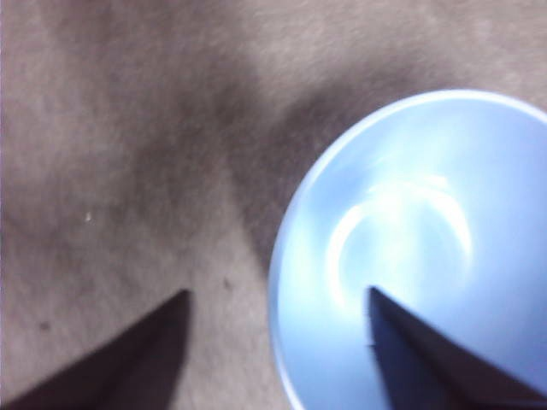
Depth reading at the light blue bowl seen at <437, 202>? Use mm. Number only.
176
